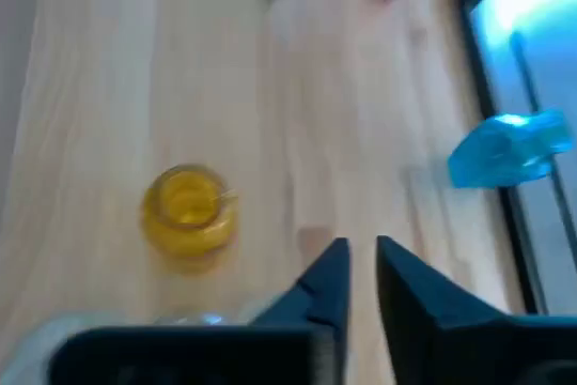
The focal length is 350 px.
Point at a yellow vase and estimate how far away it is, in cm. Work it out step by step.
Position in the image: (189, 212)
Endpoints: (159, 248), (220, 179)
Apparent size = sqrt((220 - 159)**2 + (248 - 179)**2) = 92 px
Real size ~ 5.0 cm
Depth = focal length * real size / apparent size = 350 * 5.0 / 92 = 19.0 cm
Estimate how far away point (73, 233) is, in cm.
24.9
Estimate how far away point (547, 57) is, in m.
2.053
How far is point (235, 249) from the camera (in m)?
0.285
